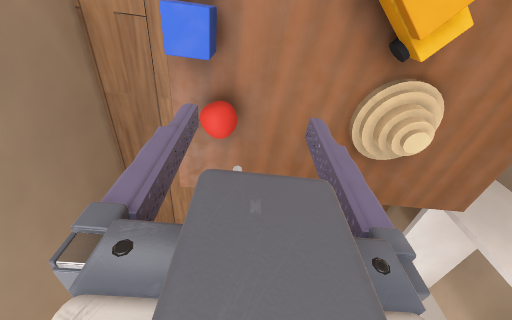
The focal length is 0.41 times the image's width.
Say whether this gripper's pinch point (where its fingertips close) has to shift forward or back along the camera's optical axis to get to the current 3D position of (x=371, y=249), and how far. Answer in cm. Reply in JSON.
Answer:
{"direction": "back", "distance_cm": 10.2}

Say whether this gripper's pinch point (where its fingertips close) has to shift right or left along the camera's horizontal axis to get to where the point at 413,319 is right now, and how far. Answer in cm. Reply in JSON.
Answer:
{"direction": "right", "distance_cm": 3.7}

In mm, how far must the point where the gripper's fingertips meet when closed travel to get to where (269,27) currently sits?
205

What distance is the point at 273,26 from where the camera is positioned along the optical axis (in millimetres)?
303

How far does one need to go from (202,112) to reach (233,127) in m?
0.051

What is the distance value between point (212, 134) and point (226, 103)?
0.052 metres

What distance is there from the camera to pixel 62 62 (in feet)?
3.054

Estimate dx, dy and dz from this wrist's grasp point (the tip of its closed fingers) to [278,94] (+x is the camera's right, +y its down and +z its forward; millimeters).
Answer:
(38, -76, 191)

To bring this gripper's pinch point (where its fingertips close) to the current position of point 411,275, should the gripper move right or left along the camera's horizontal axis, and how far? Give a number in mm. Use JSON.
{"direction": "right", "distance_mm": 51}

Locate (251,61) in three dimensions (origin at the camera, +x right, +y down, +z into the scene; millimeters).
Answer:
(-7, -145, 329)

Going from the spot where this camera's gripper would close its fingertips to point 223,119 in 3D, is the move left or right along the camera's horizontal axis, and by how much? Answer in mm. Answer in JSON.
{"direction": "left", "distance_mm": 46}

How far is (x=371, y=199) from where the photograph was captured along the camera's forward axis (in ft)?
0.317

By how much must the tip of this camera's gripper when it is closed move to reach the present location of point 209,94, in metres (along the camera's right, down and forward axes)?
(-0.073, -0.076, 0.191)

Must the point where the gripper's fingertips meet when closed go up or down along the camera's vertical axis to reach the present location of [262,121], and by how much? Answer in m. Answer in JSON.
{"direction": "up", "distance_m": 0.038}

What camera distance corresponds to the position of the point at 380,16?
0.296 m

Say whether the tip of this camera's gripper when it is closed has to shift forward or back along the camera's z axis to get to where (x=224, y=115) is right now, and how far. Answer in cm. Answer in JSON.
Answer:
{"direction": "forward", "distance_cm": 16.2}

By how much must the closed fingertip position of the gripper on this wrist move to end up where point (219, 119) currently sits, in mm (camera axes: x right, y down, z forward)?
(-51, -30, 159)

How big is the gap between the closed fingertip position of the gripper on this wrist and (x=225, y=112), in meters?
0.175

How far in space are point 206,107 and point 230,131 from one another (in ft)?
0.166

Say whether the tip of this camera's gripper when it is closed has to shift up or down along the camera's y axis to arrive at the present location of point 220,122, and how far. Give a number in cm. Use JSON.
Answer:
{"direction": "up", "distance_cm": 2.6}
